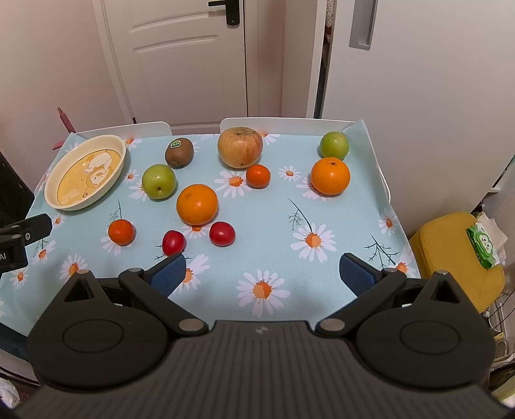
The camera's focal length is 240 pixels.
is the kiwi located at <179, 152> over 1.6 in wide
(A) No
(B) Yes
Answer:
B
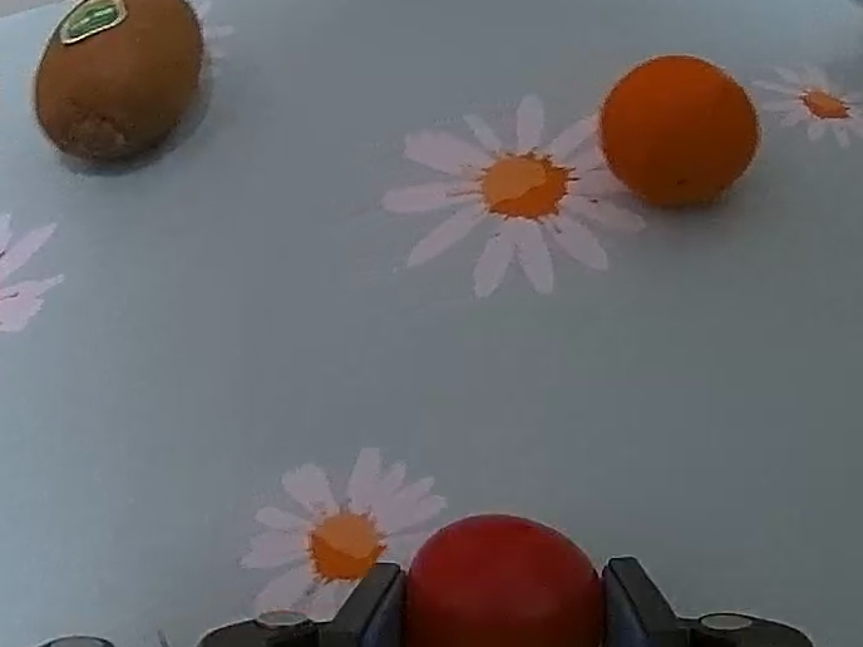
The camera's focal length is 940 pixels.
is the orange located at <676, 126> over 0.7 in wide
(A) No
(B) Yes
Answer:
B
